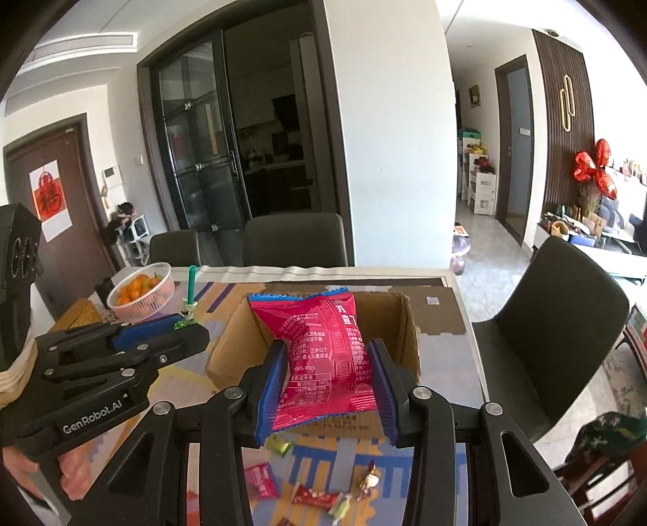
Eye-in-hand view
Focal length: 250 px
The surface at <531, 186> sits 67 in from the camera.
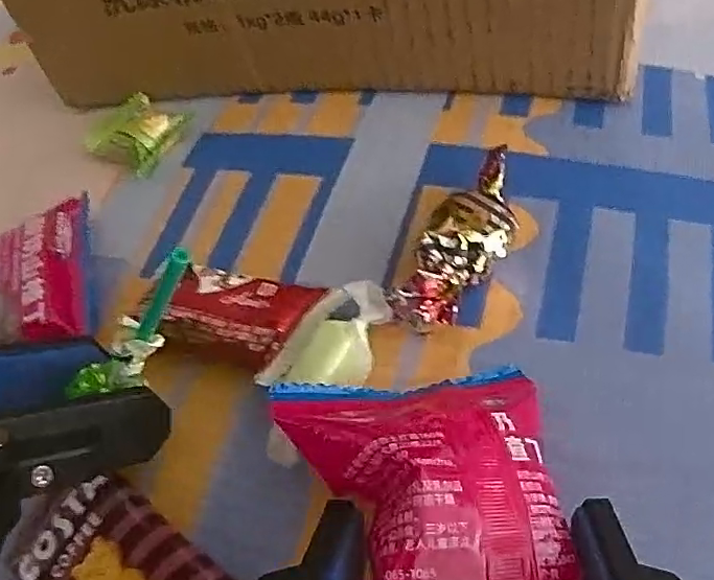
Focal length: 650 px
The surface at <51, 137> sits 10 in from the camera.
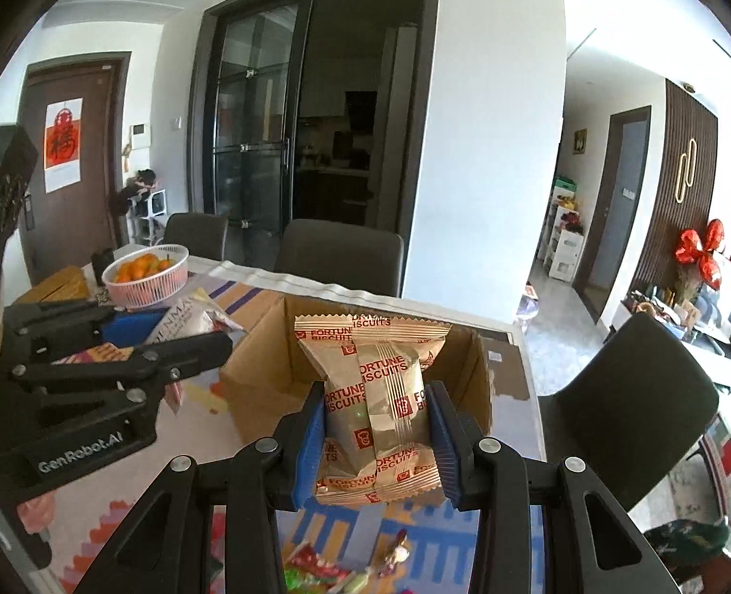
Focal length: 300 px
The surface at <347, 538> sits 9 in from the camera.
